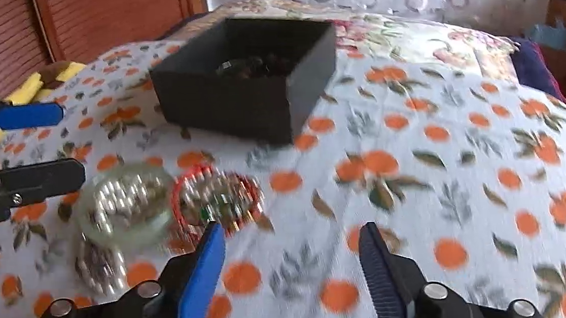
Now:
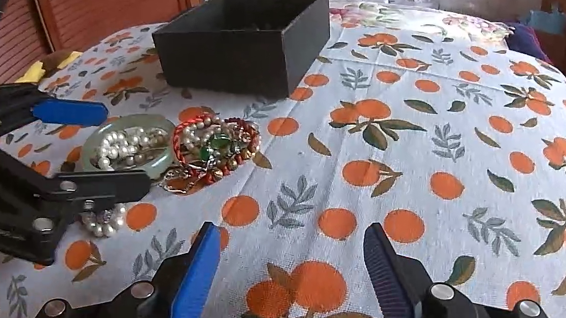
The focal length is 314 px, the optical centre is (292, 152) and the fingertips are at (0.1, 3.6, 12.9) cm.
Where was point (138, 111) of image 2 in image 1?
[135, 152]
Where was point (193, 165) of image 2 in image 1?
[193, 225]
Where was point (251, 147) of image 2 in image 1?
[253, 207]
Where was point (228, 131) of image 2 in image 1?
[229, 187]
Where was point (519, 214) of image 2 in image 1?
[520, 282]
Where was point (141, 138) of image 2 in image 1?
[138, 189]
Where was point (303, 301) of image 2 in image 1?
out of view
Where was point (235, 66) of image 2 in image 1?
[236, 111]
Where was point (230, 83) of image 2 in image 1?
[231, 125]
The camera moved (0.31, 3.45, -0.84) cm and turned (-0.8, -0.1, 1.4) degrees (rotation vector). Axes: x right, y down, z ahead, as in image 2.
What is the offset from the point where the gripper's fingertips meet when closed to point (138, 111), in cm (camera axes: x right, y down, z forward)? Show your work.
Same point in image 1: (135, 152)
Lens distortion: too large to triangulate
Depth by eye ~ 25.4 cm
Right of the camera ~ -13.7 cm
Down from the camera ~ -3.7 cm
Offset = (right, down, depth) - fingertips = (-13.7, -3.7, 25.4) - (0.1, 3.6, 12.9) = (-13.8, -7.3, 12.5) cm
Would the fingertips close on that exact spot? no
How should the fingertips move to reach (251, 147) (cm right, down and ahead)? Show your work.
Same point in image 1: (253, 207)
Lens distortion: small
With the camera's turn undone = (253, 207) rotated by (0.8, 0.1, -1.4) degrees = (255, 203)
Disparity in y = 203 - 147 = 56 px
Pixels from centre = 203 - 152 = 51 px
Depth = (focal length * move down - pixels from centre * move ahead) / disparity = (314 * 3.45 - 51 * (-0.84)) / 56 = (1083.3 - (-42.84)) / 56 = 1126.14 / 56 = 20.1 cm
Right of the camera = (x - centre x) * depth / focal length = (251 - 292) * 20.1 / 314 = -2.6 cm
Down from the camera = (y - centre y) * depth / focal length = (147 - 152) * 20.1 / 314 = -0.3 cm
Offset = (right, down, depth) - fingertips = (-2.6, -0.3, 20.1) - (0.1, 3.6, 12.9) = (-2.7, -3.9, 7.2) cm
Would the fingertips close on that exact spot? no
